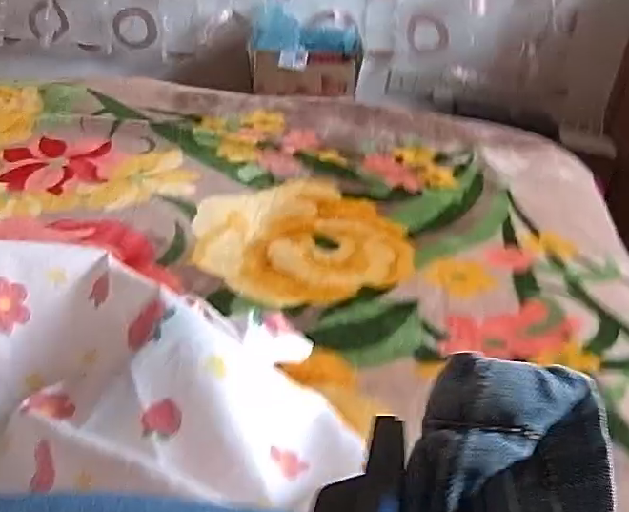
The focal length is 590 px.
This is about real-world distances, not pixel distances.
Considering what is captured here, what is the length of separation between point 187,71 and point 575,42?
1.21 m

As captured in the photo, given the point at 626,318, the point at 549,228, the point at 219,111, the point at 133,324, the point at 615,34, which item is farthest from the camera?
the point at 615,34

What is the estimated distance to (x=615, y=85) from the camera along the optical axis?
5.636 ft

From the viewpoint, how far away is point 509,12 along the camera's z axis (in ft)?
5.44

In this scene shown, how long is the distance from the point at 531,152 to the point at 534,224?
301 mm

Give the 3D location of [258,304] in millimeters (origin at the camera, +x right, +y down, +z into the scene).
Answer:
(-70, 59, 764)

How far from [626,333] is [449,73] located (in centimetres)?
121.0

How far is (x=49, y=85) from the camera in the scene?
125.3 cm

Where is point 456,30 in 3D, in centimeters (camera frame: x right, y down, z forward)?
(39.8, -67.6, 171.9)

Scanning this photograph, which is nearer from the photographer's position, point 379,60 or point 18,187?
point 18,187

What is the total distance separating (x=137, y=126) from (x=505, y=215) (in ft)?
2.28

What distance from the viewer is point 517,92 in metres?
1.79

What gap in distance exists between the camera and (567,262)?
0.91 metres

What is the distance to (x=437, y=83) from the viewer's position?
180.7cm

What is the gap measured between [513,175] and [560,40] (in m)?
0.84

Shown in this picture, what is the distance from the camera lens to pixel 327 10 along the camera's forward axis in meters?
1.75

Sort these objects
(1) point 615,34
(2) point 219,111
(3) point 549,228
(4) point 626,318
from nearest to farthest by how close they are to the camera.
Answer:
(4) point 626,318 → (3) point 549,228 → (2) point 219,111 → (1) point 615,34

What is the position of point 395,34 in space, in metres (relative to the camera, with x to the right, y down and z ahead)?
(0.223, -0.663, 1.754)

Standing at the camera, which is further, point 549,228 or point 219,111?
point 219,111

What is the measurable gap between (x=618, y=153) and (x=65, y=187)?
60.11 inches

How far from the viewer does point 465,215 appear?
98.5 cm

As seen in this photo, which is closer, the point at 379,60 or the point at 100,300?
the point at 100,300

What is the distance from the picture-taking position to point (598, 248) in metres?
0.96
